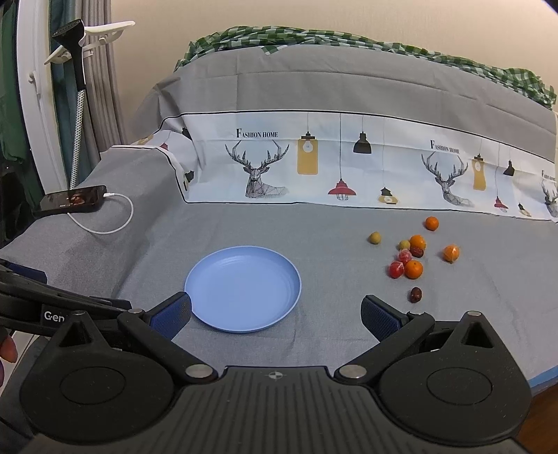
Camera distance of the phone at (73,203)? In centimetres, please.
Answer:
38 centimetres or so.
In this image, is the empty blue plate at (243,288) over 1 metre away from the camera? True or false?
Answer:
False
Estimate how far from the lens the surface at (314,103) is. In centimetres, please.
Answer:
71 centimetres or so.
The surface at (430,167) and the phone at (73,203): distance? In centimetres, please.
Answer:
Around 95 centimetres, point to point.
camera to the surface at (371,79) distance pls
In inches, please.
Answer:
About 26 inches from the camera.
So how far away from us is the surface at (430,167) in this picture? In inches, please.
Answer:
28 inches.
